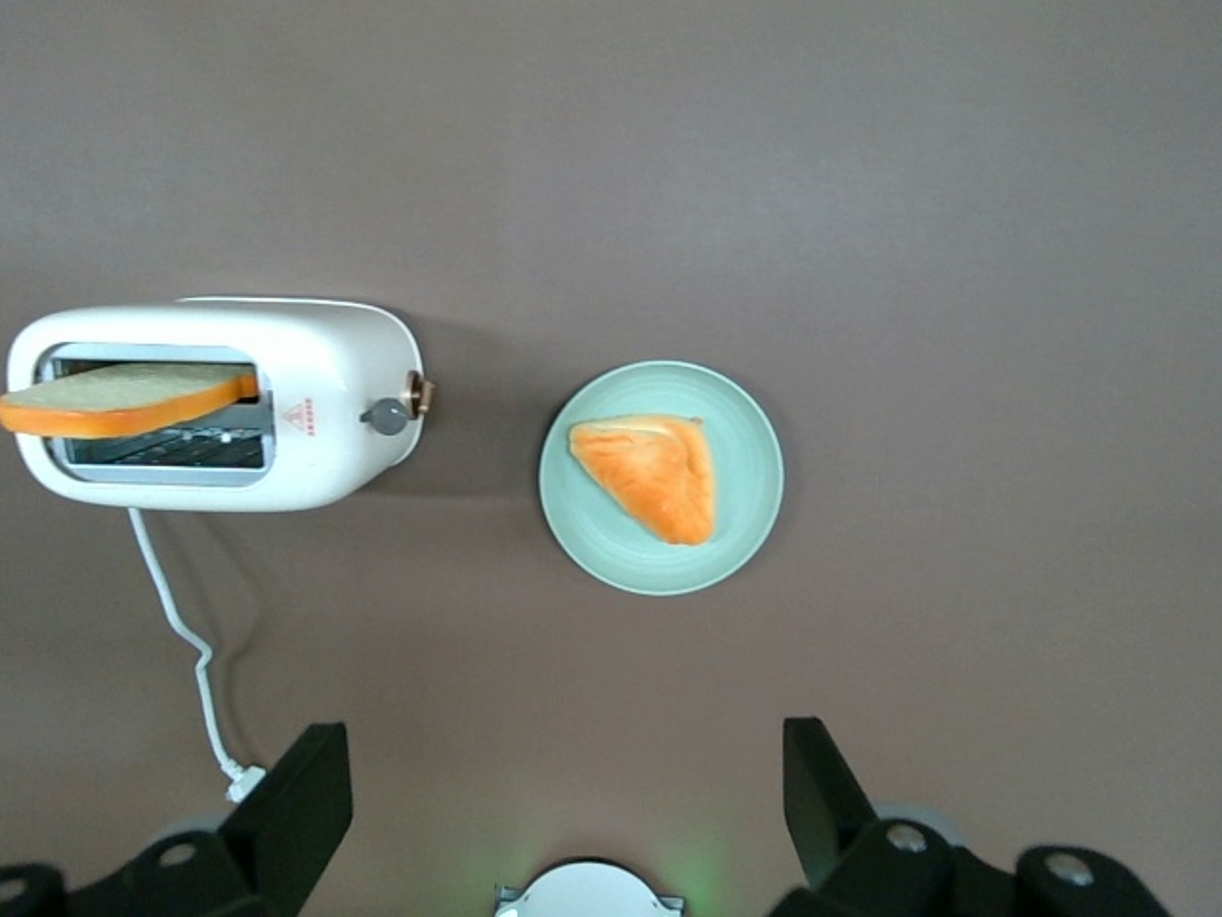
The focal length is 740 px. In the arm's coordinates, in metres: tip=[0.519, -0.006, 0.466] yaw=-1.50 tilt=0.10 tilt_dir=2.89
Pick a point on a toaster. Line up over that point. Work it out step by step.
Toaster: at (337, 409)
Where the gripper would land: (627, 398)
Error right in the image ~ -0.175 m
Error up in the image ~ 0.019 m
Image right, in the arm's axes = (cos(yaw), sin(yaw)) = (cos(-1.50), sin(-1.50)) = (0.071, -0.997)
Image up, in the arm's axes = (-sin(yaw), cos(yaw)) = (0.997, 0.071)
Move = error right * image right + error up * image up = -0.175 * (0.071, -0.997) + 0.019 * (0.997, 0.071) = (0.007, 0.176) m
Target = tip + move = (0.519, -0.006) + (0.007, 0.176) = (0.526, 0.170) m
Distance to move = sqrt(0.007**2 + 0.176**2) = 0.176 m
Already lined up (within 0.02 m)? 0.176 >= 0.02, so no
